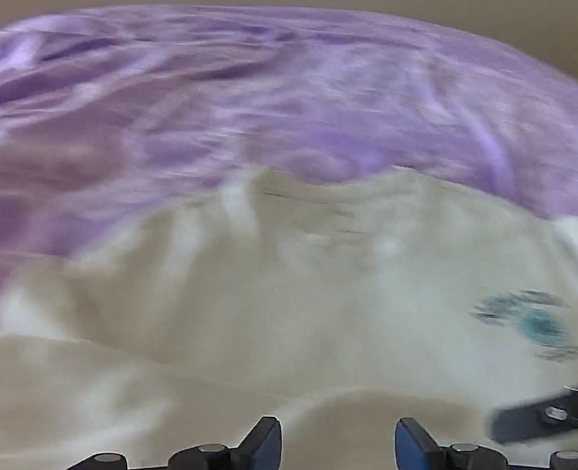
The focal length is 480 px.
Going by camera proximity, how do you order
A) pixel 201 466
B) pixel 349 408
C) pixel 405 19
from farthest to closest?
pixel 405 19
pixel 349 408
pixel 201 466

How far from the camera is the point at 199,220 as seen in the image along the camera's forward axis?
1.242ft

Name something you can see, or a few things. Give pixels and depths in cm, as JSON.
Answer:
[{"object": "purple bed cover", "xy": [208, 99], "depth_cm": 57.5}, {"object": "white T-shirt", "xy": [335, 284], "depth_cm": 35.4}]

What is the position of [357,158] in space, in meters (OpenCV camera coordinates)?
(0.072, -0.083, 0.507)

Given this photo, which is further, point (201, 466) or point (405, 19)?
point (405, 19)

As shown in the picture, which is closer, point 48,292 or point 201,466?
point 201,466

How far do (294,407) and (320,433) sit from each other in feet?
0.092

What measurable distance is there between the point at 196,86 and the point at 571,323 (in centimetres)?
51.7

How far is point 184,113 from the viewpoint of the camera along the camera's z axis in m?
0.528

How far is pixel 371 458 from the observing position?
215 millimetres

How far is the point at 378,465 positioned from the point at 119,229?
262mm

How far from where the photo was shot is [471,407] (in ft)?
0.860

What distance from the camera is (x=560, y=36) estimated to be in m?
2.048

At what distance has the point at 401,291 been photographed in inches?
14.03

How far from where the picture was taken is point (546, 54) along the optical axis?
209.8 centimetres

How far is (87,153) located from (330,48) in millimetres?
608

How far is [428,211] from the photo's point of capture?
17.63 inches

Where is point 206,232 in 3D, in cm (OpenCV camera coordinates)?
(-6.4, -0.3, 37.1)
